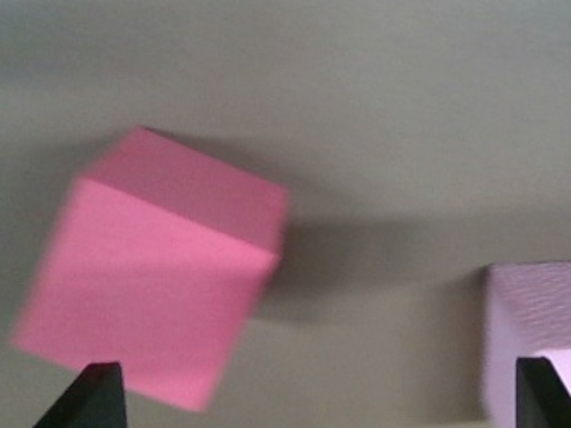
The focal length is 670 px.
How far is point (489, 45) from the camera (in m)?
0.243
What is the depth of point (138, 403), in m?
0.270
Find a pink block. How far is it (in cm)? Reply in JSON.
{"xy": [165, 243], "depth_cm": 19.0}
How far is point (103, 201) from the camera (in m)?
0.186
